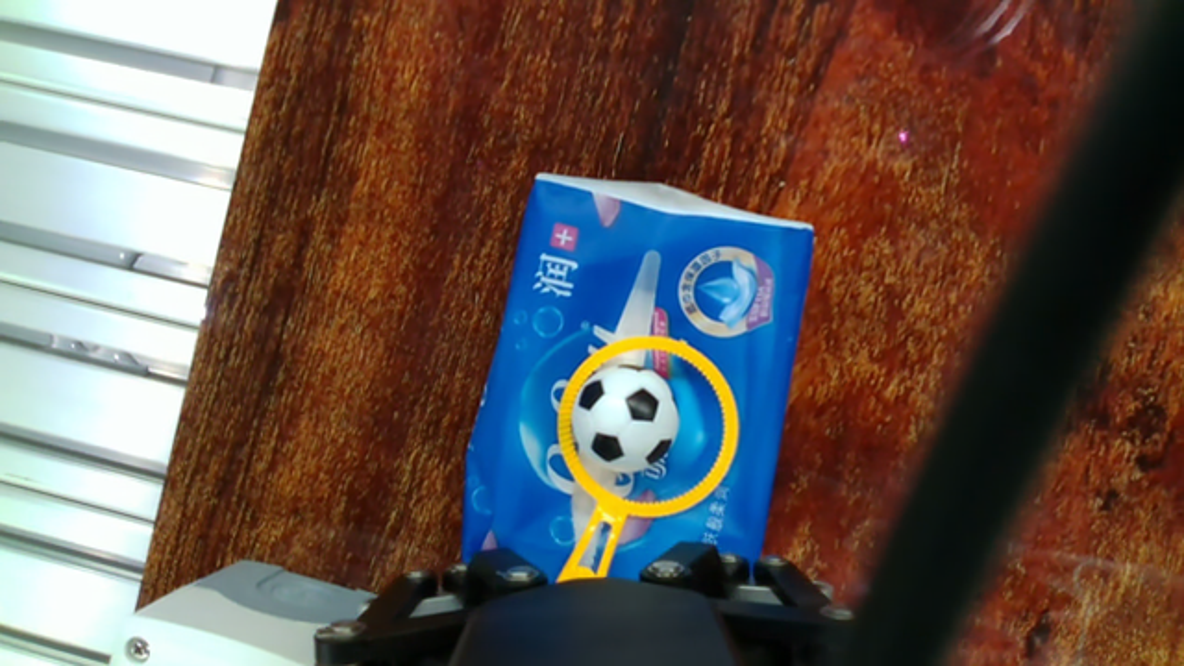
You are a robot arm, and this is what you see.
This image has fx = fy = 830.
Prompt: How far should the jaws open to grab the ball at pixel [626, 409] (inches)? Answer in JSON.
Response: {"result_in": 1.3}

